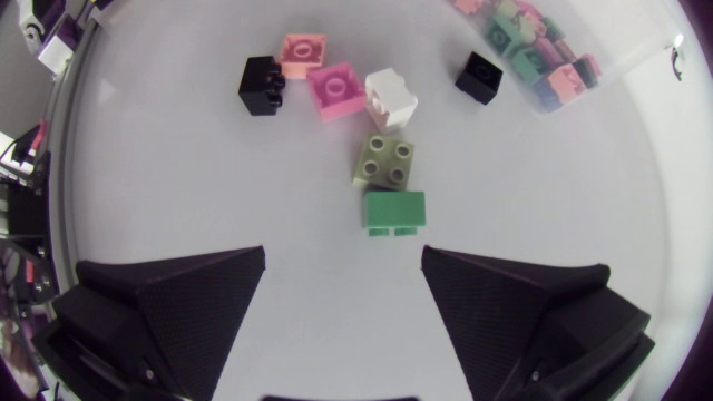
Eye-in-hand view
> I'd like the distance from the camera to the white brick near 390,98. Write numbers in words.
Fifteen centimetres.
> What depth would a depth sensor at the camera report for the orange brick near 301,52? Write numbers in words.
Seventeen centimetres.
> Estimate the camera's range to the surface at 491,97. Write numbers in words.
Seventeen centimetres.
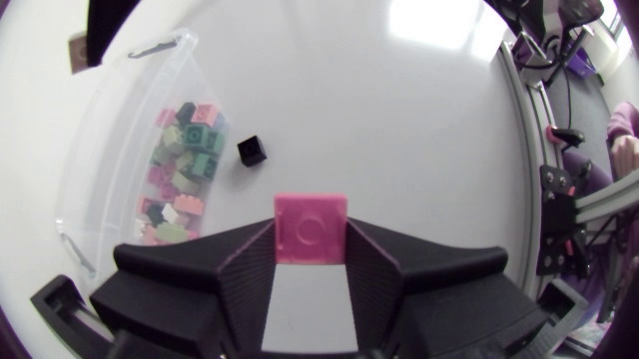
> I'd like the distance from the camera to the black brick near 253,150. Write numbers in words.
Thirty centimetres.
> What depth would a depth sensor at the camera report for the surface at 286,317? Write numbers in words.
Twenty-four centimetres.
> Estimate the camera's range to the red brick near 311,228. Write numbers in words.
Ten centimetres.
